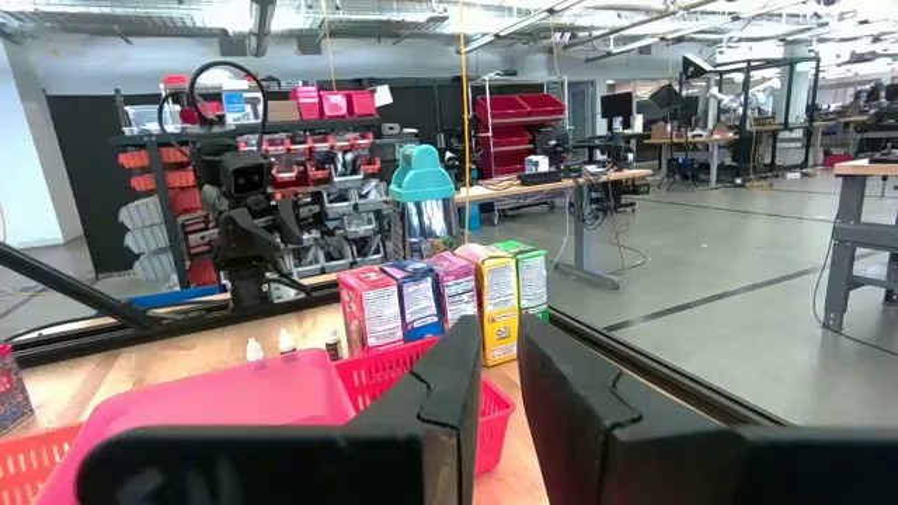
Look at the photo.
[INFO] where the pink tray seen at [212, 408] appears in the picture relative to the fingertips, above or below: below
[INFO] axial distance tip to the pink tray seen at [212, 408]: 23.5 cm
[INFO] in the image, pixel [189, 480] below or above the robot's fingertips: below
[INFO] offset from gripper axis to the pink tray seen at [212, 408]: left by 22.7 cm and down by 21.7 cm
